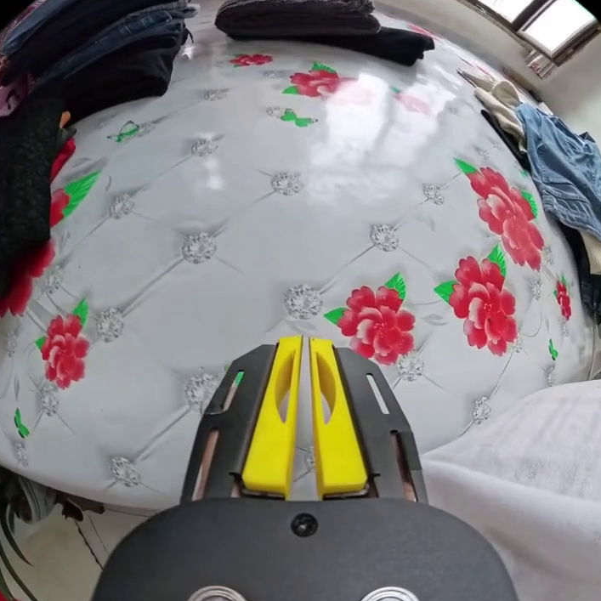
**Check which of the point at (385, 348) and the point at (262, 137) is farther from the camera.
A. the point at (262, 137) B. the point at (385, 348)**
A

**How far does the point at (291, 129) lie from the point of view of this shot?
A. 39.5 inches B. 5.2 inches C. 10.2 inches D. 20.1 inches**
C

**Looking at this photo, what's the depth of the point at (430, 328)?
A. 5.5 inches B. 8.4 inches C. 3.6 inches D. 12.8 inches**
B

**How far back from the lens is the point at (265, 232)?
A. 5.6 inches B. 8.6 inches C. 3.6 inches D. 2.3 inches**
B

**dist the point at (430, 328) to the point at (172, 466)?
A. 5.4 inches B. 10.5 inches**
B

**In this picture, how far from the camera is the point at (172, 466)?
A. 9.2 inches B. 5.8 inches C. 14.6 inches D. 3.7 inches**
B

